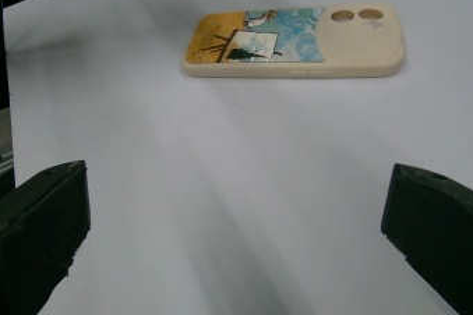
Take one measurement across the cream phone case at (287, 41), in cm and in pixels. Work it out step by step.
Physical size ~ 16.4 cm
Edge pixels: (190, 41), (401, 41)
Size in the image = 401 - 190 = 211 px
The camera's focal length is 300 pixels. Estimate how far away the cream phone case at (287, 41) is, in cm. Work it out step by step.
Depth = focal length * physical size / size in the image = 300 * 16.4 / 211 = 23.3 cm
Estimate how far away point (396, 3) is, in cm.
25.9
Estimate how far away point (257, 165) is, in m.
0.20
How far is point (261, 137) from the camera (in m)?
0.21
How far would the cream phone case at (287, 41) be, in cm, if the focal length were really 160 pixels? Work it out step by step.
Depth = focal length * physical size / size in the image = 160 * 16.4 / 211 = 12.4 cm
